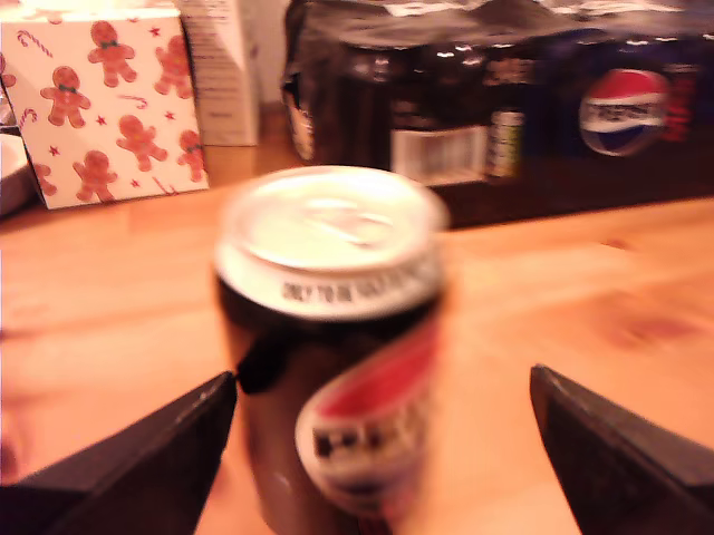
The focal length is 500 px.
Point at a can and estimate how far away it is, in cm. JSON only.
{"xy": [330, 273], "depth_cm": 11.0}
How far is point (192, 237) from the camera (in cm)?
34.1
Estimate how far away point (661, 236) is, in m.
0.347
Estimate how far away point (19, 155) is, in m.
0.368
